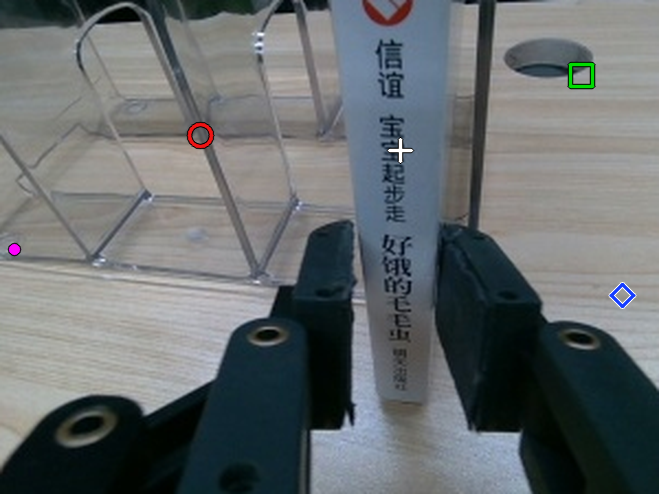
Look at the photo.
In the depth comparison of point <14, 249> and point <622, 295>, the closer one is point <622, 295>.
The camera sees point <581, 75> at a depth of 26 cm.
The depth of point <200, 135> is 15 cm.
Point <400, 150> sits 8 cm from the camera.
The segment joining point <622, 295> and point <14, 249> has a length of 27 cm.
